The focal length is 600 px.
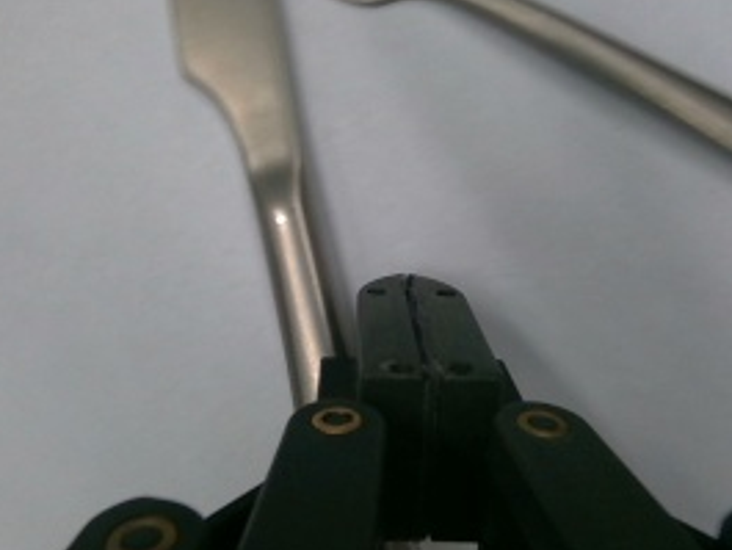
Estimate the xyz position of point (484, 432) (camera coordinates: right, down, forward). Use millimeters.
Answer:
(15, 19, 74)

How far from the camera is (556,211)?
111 mm

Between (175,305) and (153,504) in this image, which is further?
(175,305)

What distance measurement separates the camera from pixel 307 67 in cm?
11.5

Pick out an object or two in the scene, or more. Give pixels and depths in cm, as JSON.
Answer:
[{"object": "knife", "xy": [247, 84], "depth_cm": 11.4}, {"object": "fork", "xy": [644, 73], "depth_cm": 11.2}]

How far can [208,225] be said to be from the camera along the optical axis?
0.112 m

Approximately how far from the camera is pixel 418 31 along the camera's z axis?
0.380 feet

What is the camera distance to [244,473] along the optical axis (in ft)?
0.349

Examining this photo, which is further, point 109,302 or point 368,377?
point 109,302

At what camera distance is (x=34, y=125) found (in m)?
0.115

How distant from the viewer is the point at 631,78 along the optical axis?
4.41 inches

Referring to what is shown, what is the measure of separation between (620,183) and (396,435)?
0.223 feet

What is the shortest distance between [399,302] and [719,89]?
7.3cm

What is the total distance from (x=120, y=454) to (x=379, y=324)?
0.059m

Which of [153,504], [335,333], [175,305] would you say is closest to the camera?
[153,504]

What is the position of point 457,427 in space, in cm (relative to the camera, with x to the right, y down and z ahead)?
(1.1, 1.9, 7.4)

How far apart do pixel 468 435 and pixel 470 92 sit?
67 millimetres

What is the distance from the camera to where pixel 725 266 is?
0.365ft
